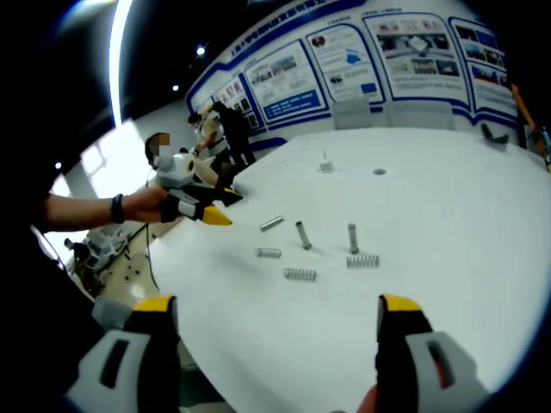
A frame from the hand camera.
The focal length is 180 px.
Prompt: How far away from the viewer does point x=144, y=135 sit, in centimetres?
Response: Roughly 303.2 centimetres.

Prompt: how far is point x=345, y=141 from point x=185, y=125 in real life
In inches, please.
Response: Around 173.8 inches, point to point.

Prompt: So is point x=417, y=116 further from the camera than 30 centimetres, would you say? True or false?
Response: True

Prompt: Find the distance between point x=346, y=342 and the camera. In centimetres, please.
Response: Point x=346, y=342 sits about 16.5 centimetres away.

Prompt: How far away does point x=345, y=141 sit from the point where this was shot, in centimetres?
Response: Roughly 77.1 centimetres from the viewpoint.

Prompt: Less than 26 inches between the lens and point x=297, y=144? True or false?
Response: False

